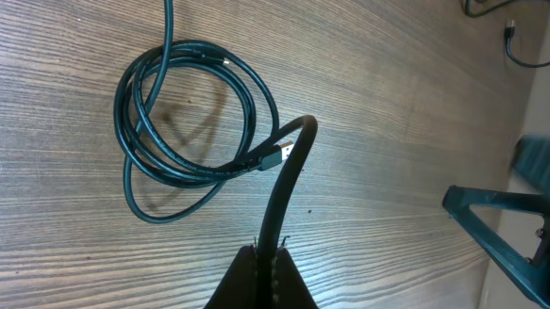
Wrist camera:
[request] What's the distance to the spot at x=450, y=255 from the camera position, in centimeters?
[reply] 63.3 centimeters.
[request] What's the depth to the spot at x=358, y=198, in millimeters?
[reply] 429 millimeters.
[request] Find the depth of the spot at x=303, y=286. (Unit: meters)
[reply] 0.069 meters.
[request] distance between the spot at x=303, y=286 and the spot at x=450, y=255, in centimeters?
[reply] 68.9 centimeters.
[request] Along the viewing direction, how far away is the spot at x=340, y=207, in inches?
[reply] 16.2 inches.
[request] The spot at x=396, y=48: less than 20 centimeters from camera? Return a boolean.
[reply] False
